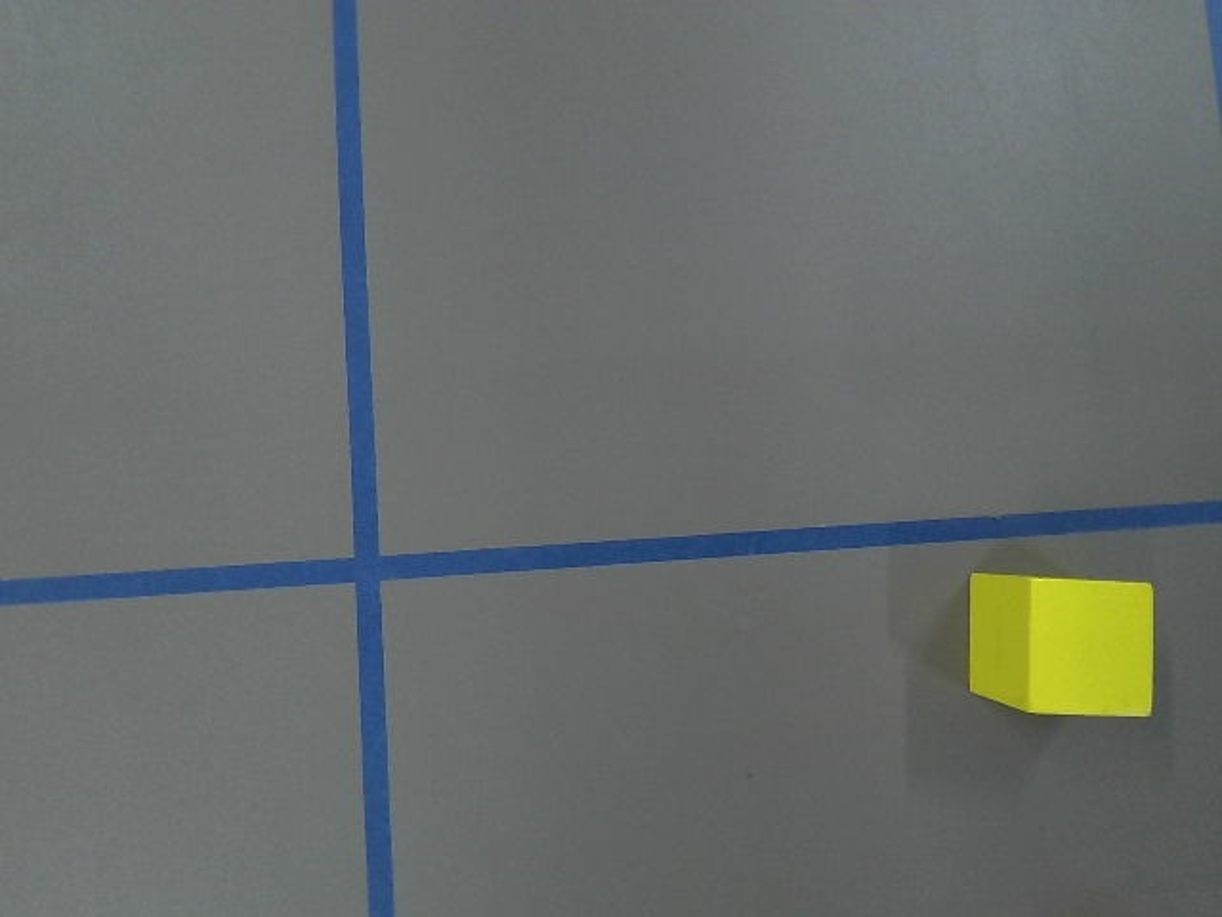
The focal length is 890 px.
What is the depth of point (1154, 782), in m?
0.38
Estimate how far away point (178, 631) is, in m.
0.36
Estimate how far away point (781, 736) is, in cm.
37.2
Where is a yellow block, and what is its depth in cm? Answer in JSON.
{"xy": [1058, 644], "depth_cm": 33.4}
